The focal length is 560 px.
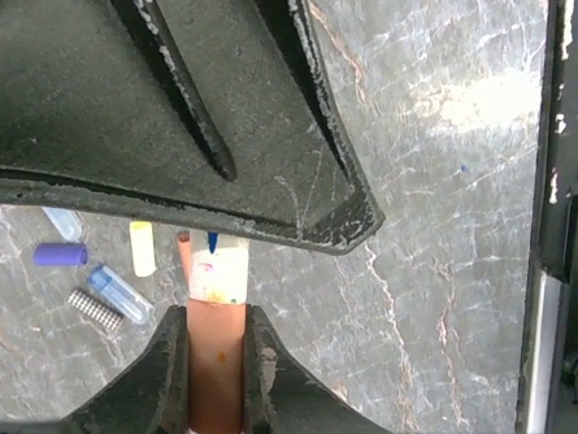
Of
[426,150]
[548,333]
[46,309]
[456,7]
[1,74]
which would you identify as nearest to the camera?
[1,74]

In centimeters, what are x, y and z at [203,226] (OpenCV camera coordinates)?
(-1.6, 0.2, 10.1)

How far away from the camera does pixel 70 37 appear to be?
0.08m

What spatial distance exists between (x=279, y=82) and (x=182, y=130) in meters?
0.02

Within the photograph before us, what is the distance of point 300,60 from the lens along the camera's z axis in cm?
9.9

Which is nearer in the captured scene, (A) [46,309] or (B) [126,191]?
(B) [126,191]

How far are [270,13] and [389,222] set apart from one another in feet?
0.72

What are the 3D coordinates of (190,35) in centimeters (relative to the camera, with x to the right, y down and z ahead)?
(-1.6, -3.0, 9.2)

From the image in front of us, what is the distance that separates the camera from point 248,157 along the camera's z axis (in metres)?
0.10

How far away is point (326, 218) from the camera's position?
0.370 ft

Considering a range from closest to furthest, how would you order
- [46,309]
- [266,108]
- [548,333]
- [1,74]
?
[1,74]
[266,108]
[548,333]
[46,309]

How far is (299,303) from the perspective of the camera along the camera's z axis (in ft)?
1.07

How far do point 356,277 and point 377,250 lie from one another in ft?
0.07

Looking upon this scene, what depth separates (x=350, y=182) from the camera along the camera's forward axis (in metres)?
0.11

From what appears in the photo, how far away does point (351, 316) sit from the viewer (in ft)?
1.07

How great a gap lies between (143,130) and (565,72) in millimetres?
239

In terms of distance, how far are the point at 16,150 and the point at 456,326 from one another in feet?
0.94

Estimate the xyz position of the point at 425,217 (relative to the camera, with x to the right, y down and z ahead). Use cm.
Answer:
(7.0, 0.1, 30.3)

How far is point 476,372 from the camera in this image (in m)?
0.34

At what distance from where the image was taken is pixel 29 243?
1.066 ft

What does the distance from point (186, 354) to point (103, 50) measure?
55 millimetres

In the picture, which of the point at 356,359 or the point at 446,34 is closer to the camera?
the point at 446,34

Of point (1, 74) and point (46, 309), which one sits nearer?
point (1, 74)
